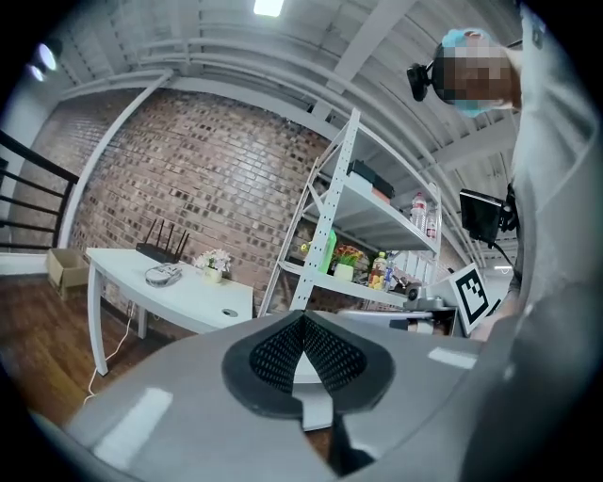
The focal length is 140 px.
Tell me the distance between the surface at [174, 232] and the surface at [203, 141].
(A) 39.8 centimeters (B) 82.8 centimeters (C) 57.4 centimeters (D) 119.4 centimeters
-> B
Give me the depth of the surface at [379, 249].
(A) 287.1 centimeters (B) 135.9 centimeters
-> B
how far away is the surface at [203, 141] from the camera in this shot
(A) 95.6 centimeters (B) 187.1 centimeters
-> A
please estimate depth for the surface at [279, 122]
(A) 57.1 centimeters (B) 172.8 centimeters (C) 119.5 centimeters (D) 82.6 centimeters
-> C
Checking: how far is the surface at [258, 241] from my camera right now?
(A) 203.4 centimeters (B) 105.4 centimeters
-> B
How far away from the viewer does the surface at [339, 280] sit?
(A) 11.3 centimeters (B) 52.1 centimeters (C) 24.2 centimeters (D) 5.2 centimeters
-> B
